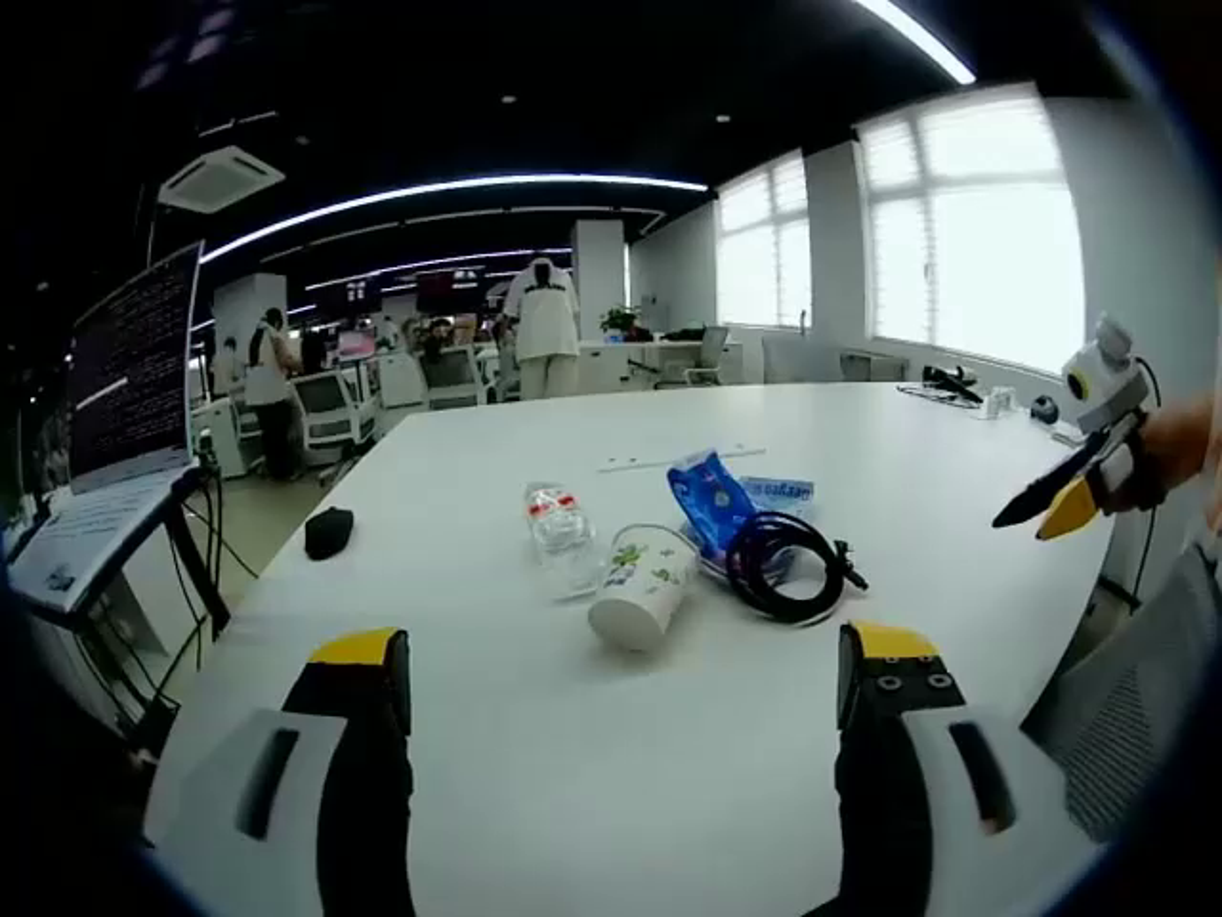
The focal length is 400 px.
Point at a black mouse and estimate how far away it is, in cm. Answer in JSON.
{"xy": [329, 532], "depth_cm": 37.5}
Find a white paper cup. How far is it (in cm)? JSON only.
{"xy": [642, 587], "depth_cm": 25.6}
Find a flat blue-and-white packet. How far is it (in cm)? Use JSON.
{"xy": [781, 491], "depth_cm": 46.6}
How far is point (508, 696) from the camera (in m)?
0.22
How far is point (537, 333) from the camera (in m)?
1.98
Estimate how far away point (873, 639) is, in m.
0.08
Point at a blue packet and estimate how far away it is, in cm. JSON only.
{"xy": [716, 499], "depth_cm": 38.6}
